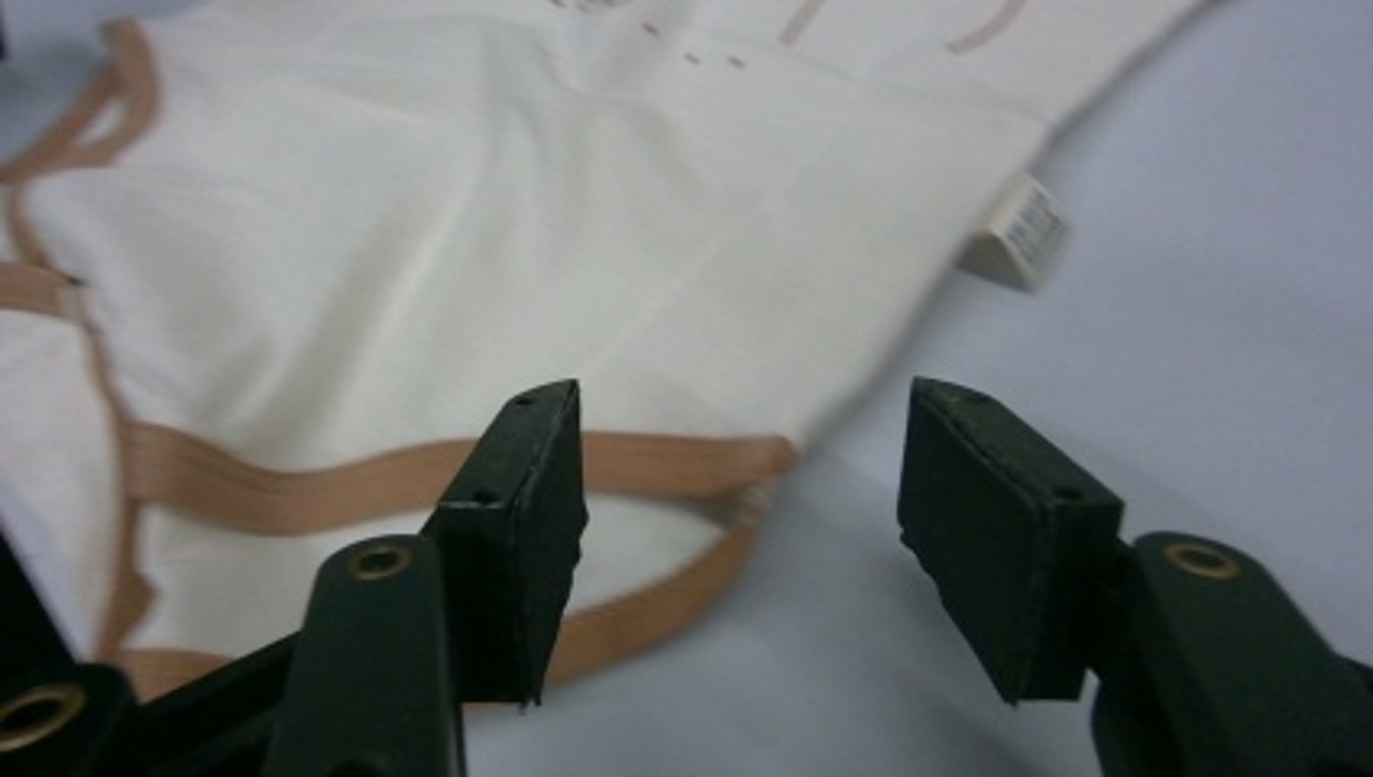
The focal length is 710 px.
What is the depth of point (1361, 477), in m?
0.114
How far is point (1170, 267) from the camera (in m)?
0.142
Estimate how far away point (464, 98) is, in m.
0.204
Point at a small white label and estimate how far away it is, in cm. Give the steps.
Position in the image: (1018, 231)
Endpoints: (990, 219), (1054, 257)
Apparent span = √((1054 - 990)² + (257 - 219)²) = 74 px
Real span ≈ 1.6 cm
Depth = focal length · real span / apparent span = 710 · 1.6 / 74 = 15.4 cm
